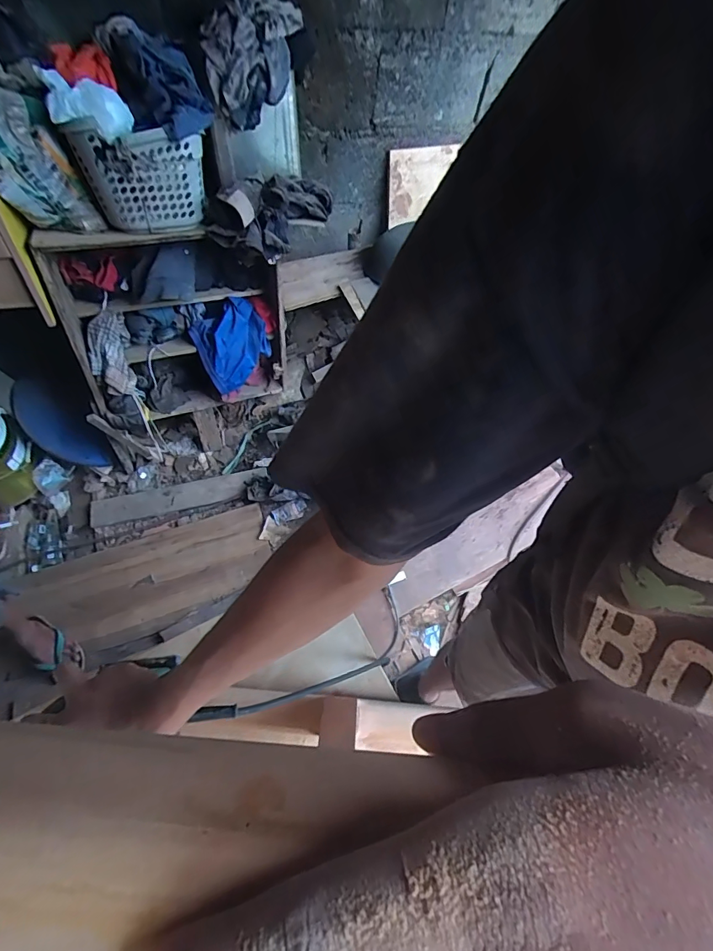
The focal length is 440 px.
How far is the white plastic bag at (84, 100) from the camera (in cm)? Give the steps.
Opposite edges: (34, 68), (132, 131)
Real size: about 25.8 cm
Apparent size = sqrt((132 - 34)^2 + (131 - 68)^2) = 117 px
Depth = focal length * real size / apparent size = 440 * 25.8 / 117 = 97.0 cm
